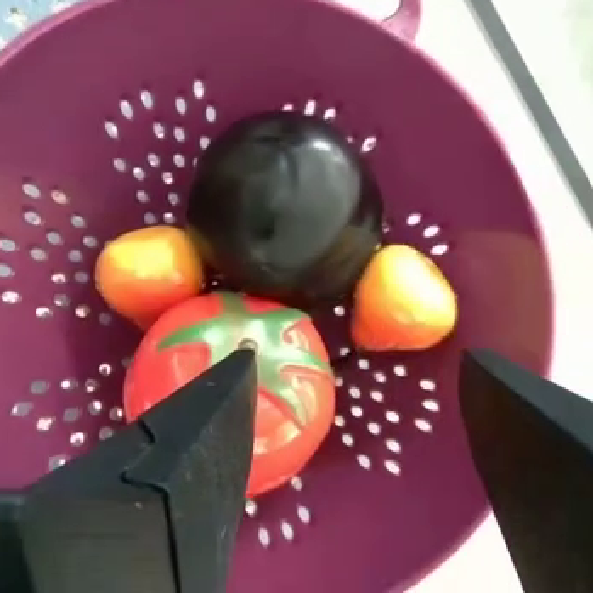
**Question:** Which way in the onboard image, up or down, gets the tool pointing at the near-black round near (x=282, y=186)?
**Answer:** up

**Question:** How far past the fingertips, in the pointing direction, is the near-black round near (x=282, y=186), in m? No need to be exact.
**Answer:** 0.04

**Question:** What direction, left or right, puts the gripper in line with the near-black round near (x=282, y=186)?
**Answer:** left

